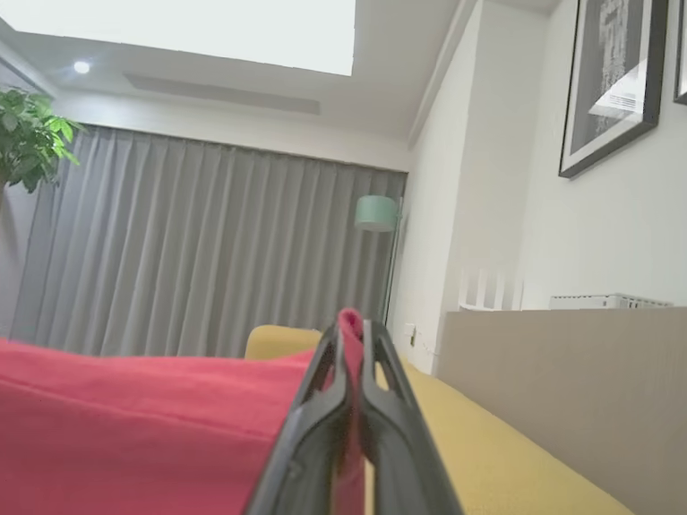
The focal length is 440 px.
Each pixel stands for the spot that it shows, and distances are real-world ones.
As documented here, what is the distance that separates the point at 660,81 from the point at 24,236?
4.15 metres

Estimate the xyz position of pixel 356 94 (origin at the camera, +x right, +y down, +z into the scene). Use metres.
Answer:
(0.097, -1.154, 3.262)

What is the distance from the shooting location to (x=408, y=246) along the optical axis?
9.630ft

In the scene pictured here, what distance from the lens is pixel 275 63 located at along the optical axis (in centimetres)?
296.3

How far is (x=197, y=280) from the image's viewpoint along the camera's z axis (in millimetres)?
3651

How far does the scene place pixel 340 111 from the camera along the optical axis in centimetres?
356.0

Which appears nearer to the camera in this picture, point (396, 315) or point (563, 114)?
point (563, 114)

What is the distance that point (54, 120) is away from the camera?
309.1 cm

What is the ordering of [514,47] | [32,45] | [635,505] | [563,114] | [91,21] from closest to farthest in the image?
1. [635,505]
2. [563,114]
3. [514,47]
4. [91,21]
5. [32,45]

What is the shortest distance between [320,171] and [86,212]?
1.96 metres

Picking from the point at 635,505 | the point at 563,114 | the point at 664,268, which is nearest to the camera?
the point at 635,505

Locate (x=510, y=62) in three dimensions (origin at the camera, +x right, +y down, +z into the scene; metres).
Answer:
(0.670, -0.782, 1.832)

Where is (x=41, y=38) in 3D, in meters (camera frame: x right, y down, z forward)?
(-2.173, -1.571, 3.296)

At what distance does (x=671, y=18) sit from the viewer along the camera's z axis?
103.2 centimetres

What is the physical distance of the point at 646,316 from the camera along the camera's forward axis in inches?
22.16

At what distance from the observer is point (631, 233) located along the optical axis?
40.66 inches

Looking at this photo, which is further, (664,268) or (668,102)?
(668,102)

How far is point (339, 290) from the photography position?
367.9cm

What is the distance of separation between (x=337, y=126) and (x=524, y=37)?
2.14m

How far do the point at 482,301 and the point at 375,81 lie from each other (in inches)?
77.90

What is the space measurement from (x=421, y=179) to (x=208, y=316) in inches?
79.77

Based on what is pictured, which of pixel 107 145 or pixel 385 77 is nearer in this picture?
pixel 385 77

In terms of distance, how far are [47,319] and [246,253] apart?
5.582 feet
